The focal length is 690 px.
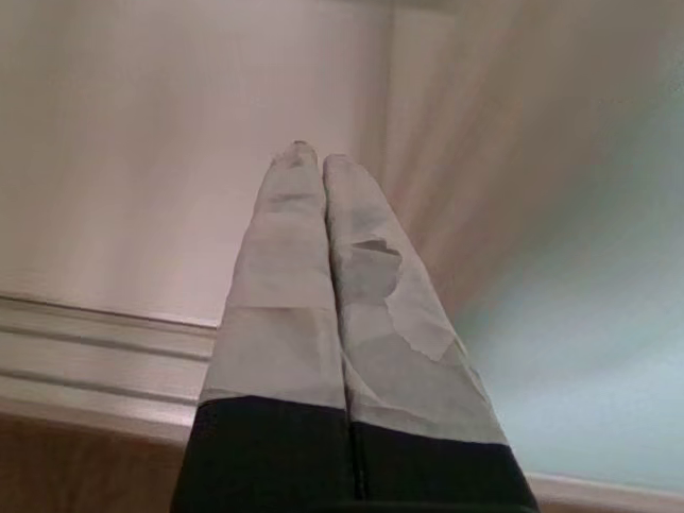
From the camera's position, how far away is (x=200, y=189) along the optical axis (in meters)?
0.685

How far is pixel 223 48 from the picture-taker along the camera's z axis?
2.427ft

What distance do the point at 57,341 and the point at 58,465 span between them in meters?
0.126

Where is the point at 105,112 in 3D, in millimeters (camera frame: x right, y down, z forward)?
(-253, -154, 697)

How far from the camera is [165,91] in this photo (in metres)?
0.715

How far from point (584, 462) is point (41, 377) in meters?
0.467

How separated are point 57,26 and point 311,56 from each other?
0.292 meters

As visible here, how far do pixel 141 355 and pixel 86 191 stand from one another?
180 millimetres

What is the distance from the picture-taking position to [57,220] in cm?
65.5

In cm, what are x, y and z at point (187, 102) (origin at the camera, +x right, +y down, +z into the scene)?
(-16.7, -16.5, 71.3)

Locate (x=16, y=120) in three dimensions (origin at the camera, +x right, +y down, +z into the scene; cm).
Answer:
(-34.7, -14.4, 68.2)

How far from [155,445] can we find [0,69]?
0.438m

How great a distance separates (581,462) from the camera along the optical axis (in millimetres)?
565

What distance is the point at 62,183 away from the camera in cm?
66.7

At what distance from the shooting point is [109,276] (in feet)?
2.117

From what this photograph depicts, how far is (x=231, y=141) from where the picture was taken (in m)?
0.705

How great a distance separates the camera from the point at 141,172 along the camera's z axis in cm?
68.2
